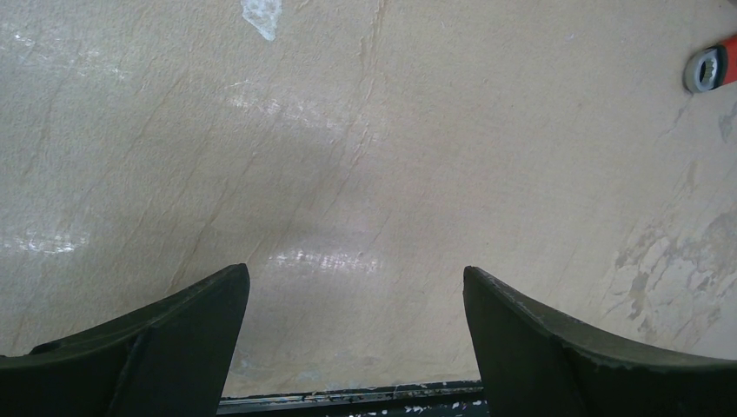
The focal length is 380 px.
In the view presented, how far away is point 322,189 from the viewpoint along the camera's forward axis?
0.18m

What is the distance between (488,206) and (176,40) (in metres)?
0.19

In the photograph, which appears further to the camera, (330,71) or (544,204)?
(544,204)

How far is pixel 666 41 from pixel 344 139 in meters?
0.27

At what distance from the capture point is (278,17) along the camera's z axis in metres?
0.16

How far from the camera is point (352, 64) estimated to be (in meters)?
0.18

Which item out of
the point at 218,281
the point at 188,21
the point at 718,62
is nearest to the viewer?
the point at 218,281

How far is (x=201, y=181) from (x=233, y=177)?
0.043ft

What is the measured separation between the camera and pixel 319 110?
175 mm

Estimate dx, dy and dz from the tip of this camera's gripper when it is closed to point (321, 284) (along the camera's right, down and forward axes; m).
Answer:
(-0.020, 0.014, 0.048)

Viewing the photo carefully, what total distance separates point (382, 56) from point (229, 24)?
0.231 ft

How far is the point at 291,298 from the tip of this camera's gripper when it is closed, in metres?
0.06

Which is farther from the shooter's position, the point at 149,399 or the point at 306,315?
the point at 306,315

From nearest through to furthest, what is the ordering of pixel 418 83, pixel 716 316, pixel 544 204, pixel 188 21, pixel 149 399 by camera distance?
1. pixel 149 399
2. pixel 188 21
3. pixel 418 83
4. pixel 544 204
5. pixel 716 316

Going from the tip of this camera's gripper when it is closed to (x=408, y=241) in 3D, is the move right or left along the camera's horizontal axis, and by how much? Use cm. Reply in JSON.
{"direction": "right", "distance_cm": 2.7}

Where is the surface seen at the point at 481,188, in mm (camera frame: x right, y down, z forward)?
(66, -13, 229)

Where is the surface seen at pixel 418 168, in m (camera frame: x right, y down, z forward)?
(0.025, -0.023, 0.206)

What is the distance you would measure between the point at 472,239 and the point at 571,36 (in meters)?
0.14

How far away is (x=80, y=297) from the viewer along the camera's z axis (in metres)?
0.15

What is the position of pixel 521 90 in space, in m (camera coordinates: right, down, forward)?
(0.090, -0.072, 0.226)

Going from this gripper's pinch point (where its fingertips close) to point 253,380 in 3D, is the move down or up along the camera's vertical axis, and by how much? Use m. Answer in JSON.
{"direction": "down", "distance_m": 0.063}

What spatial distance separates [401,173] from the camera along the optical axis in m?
0.20

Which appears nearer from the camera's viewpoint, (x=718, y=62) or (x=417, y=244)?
(x=417, y=244)

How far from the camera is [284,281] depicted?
0.612 ft

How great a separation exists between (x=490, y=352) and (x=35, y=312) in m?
0.17

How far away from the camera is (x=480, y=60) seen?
0.21 metres

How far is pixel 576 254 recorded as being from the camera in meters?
0.29
